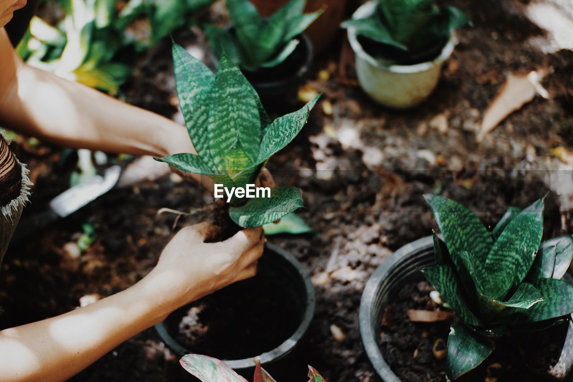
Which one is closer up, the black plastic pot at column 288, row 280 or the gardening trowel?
the black plastic pot

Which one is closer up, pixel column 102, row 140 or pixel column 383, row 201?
pixel column 102, row 140

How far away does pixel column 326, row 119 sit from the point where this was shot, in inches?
approximately 42.7 in

